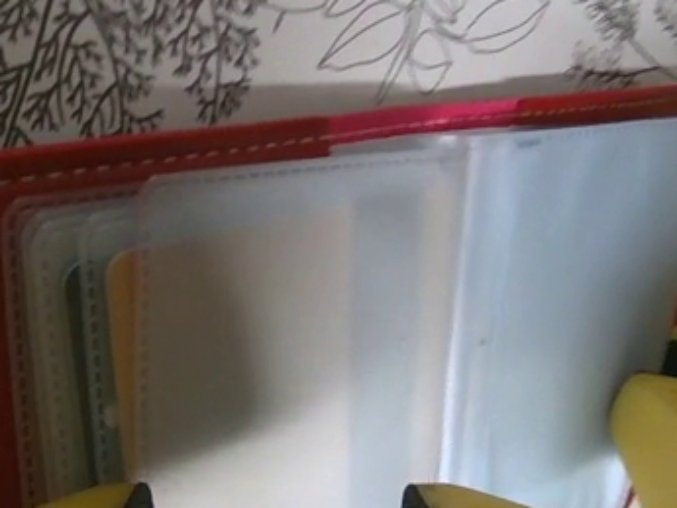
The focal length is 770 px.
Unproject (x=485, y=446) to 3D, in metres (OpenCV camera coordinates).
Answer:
(0.027, 0.036, 0.145)

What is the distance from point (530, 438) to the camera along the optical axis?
0.15 meters

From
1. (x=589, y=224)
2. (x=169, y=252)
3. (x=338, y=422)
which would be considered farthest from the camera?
(x=589, y=224)

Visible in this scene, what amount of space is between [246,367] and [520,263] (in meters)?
0.06

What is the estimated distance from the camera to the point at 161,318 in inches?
3.57

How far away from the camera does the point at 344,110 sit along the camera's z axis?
0.11m

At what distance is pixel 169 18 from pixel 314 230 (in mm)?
33

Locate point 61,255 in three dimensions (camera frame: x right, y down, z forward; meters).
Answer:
(-0.031, 0.000, 0.082)

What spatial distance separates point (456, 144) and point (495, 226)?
1.8 cm

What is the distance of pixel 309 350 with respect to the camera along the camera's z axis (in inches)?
4.22

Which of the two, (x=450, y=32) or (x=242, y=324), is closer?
(x=242, y=324)

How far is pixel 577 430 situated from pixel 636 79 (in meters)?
0.07

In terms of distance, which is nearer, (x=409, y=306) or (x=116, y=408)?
(x=116, y=408)

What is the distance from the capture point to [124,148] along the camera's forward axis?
9.1 cm

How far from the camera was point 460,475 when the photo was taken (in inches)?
5.58

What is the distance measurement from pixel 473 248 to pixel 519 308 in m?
0.02

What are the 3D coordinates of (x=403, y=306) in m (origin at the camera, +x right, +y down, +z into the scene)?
(0.010, 0.008, 0.117)

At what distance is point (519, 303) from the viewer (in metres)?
0.14

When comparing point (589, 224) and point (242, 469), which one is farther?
point (589, 224)

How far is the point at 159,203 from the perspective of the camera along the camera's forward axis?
0.282ft

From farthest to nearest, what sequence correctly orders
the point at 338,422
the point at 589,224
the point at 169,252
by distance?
the point at 589,224
the point at 338,422
the point at 169,252

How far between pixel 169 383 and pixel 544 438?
3.56 inches

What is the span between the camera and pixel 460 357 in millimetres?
132
